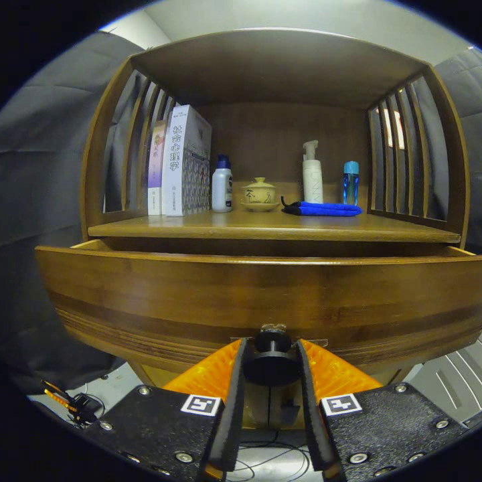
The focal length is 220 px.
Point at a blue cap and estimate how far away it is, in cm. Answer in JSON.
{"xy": [223, 163], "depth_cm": 40.5}
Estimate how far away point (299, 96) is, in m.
0.43
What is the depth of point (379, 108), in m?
0.39
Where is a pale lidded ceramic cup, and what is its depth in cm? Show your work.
Position in the image: (258, 193)
Endpoints: (243, 194), (276, 194)
Apparent span = 276 − 243 = 33 px
True span ≈ 6.7 cm
Depth = focal length × true span / apparent span = 220 × 6.7 / 33 = 44.7 cm
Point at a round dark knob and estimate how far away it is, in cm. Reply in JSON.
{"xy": [272, 361], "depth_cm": 11.4}
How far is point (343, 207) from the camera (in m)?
0.40
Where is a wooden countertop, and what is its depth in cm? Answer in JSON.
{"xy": [372, 234], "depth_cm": 22.8}
